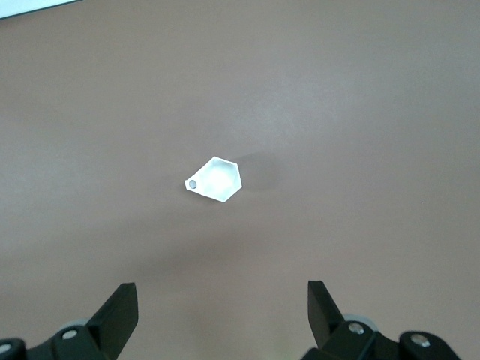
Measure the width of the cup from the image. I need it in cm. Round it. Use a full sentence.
For the cup, the width is 11 centimeters.
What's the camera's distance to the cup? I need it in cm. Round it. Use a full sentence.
The distance from the camera to the cup comes out to 65 centimeters.
